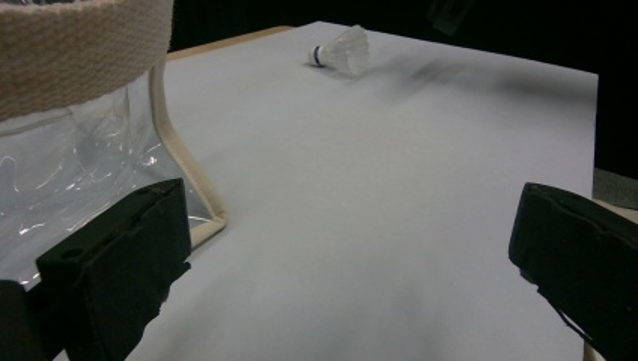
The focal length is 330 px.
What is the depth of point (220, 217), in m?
0.203
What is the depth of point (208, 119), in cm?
32.1
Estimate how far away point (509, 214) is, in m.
0.225
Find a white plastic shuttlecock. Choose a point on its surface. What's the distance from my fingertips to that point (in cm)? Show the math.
Where the fingertips would meet: at (346, 202), depth: about 11.4 cm
White plastic shuttlecock: at (342, 56), depth: about 43.9 cm
Ahead = object depth - fingertip depth = 43.9 - 11.4 = 32.5 cm
Right of the fingertips: about 2.1 cm
Down from the fingertips: about -17.5 cm
Distance = sqrt(ahead^2 + right^2 + down^2) = sqrt(32.5^2 + 2.1^2 + (-17.5)^2) = 37.0 cm
